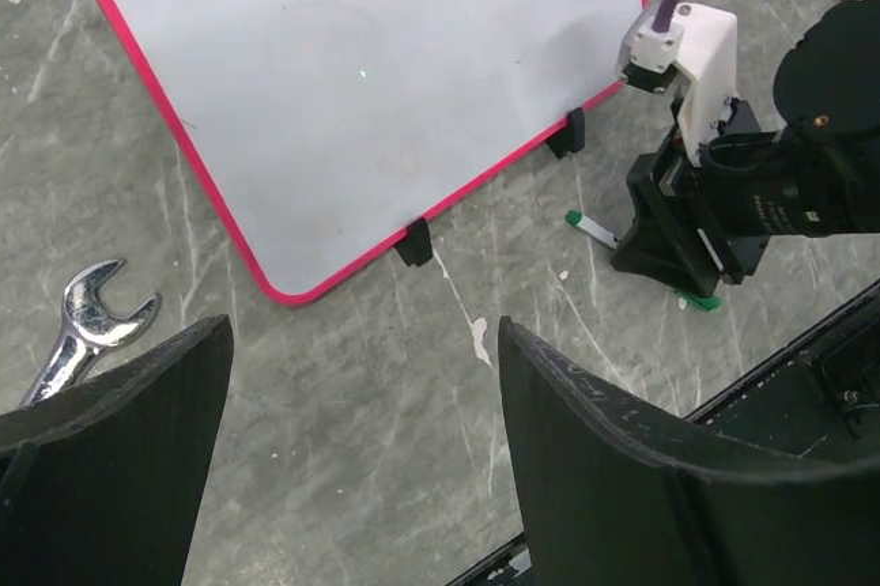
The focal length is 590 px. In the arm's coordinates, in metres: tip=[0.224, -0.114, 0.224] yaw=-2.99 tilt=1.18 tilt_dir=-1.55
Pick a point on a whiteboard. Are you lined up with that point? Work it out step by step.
Whiteboard: at (362, 63)
Where the gripper would land, going straight down: (268, 384)
Error right in the image ≈ 0.030 m
Error up in the image ≈ 0.165 m
Image right, in the arm's axes = (cos(yaw), sin(yaw)) = (cos(-2.99), sin(-2.99)) = (-0.989, -0.151)
Image up, in the arm's axes = (-sin(yaw), cos(yaw)) = (0.151, -0.989)
Move = error right * image right + error up * image up = 0.030 * (-0.989, -0.151) + 0.165 * (0.151, -0.989) = (-0.005, -0.168) m
New position = tip + move = (0.224, -0.114) + (-0.005, -0.168) = (0.219, -0.282) m
Distance to move = sqrt((-0.005)^2 + (-0.168)^2) = 0.168 m
Lined up (within 0.02 m)? 0.168 >= 0.02, so no
